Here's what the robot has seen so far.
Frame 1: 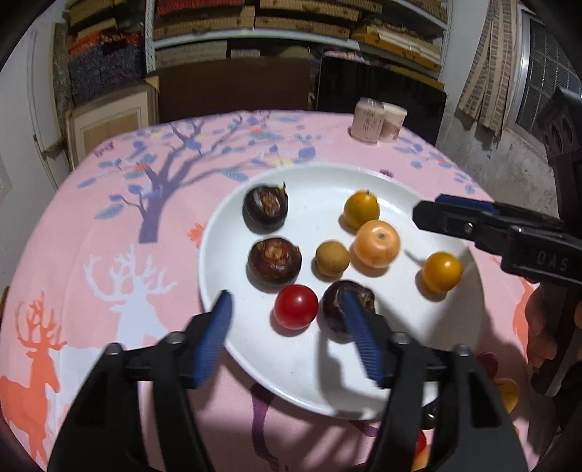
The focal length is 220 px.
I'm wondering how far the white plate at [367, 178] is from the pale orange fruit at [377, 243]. Around 4.5 inches
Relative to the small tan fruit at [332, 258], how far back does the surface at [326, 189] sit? Around 3.5 inches
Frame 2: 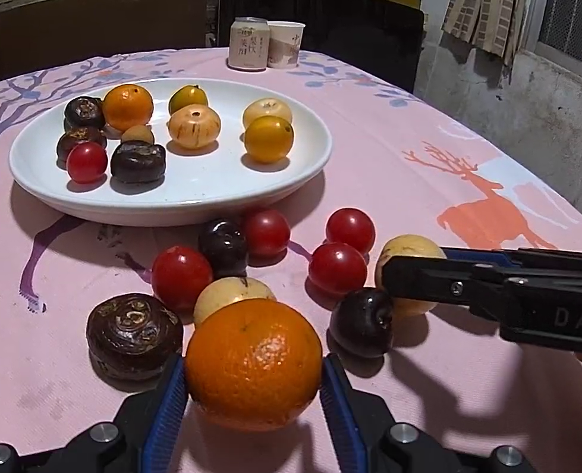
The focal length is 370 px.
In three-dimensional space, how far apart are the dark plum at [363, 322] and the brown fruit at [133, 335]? Around 3.9 inches
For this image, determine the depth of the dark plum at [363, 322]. Around 6.2 inches
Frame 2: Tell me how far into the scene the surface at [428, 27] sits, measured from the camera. Around 62.0 inches
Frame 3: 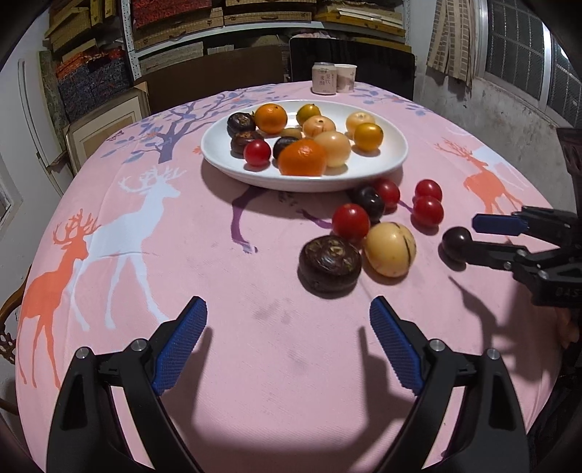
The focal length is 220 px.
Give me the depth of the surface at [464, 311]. Around 4.9 inches
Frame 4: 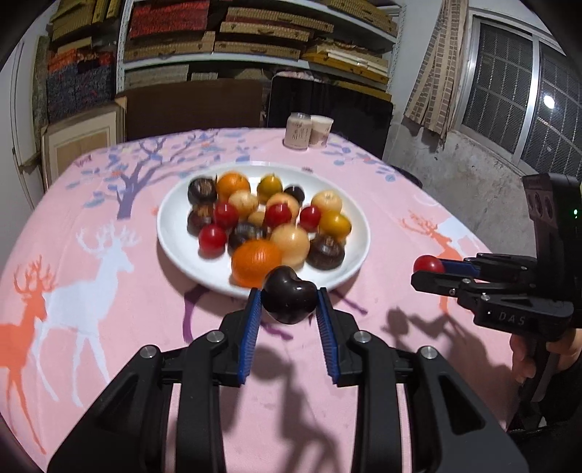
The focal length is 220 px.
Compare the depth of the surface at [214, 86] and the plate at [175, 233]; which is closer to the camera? The plate at [175, 233]
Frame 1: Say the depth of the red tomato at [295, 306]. Around 5.3 inches
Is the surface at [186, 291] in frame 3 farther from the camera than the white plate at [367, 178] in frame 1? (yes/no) No
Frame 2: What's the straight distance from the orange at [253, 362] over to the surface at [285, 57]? Around 23.9 inches
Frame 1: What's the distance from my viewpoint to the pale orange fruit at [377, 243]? Around 6.9 inches
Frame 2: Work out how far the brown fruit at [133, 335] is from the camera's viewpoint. Around 5.2 inches
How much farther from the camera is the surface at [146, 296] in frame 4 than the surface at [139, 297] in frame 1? 1.0 inches
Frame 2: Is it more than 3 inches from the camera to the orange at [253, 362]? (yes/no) Yes
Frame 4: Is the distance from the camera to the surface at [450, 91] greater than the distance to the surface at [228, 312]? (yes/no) Yes
